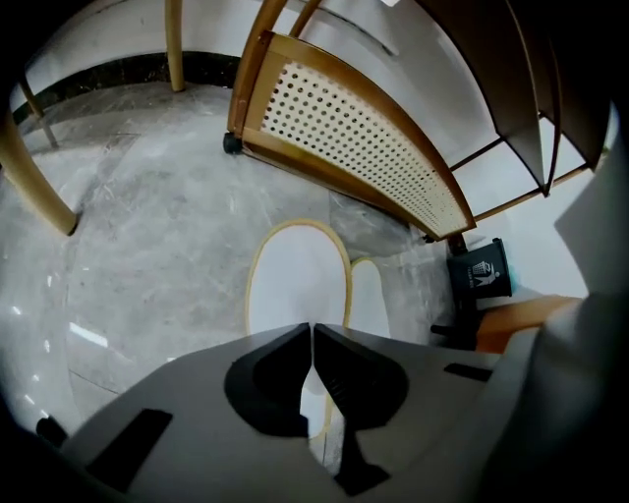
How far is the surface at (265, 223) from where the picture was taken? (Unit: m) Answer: Approximately 0.211 m
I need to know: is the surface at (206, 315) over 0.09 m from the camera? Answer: Yep
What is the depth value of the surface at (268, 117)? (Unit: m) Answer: Approximately 0.151 m
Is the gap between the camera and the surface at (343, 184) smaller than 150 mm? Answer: Nope
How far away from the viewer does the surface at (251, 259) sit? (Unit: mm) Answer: Approximately 187 mm
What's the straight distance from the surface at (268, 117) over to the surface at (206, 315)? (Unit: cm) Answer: Approximately 26.2 cm
